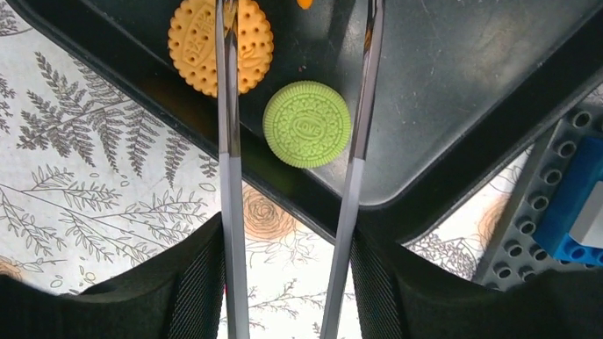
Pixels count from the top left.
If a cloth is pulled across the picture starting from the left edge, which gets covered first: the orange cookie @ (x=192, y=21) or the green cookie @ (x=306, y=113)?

The orange cookie

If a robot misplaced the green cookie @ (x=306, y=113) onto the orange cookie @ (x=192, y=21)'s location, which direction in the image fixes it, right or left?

Right

